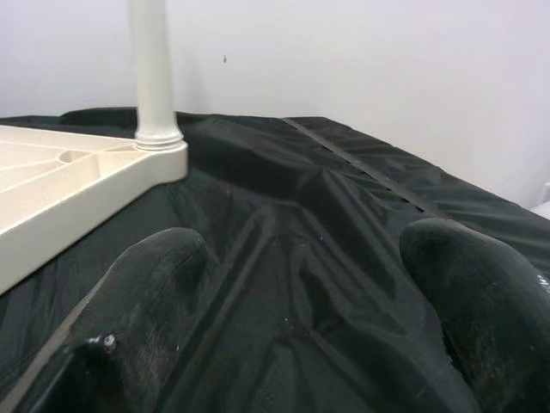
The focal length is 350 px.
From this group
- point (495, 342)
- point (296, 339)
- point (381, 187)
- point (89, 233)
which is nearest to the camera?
point (495, 342)

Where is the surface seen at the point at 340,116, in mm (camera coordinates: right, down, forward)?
(117, -148, 599)

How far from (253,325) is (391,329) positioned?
6.7cm

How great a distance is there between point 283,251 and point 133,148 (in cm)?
19.4

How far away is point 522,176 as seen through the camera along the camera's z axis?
835mm

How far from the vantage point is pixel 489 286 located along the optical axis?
0.07m

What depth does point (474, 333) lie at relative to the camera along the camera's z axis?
0.07 meters

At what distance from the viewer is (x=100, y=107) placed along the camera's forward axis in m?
0.49

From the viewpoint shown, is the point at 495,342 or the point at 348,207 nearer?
the point at 495,342

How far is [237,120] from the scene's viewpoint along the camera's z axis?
55.7 centimetres

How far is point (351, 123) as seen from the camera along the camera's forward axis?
1.990 ft

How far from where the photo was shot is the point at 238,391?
0.14 metres

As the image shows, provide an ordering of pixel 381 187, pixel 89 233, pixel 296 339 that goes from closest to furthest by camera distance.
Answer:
pixel 296 339 < pixel 89 233 < pixel 381 187

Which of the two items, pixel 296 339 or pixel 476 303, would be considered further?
pixel 296 339

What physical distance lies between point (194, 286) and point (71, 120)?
19.82 inches

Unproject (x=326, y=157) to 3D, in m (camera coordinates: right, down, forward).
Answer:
(0.069, -0.057, 0.445)

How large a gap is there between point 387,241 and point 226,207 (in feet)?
0.48

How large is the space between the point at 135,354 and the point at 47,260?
205 mm

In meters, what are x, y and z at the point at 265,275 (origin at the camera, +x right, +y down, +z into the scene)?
(-0.005, 0.046, 0.218)

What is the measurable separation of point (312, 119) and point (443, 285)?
561mm

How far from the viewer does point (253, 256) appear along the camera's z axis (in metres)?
0.24

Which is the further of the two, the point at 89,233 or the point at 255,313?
the point at 89,233

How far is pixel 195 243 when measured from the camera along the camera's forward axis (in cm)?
8.7
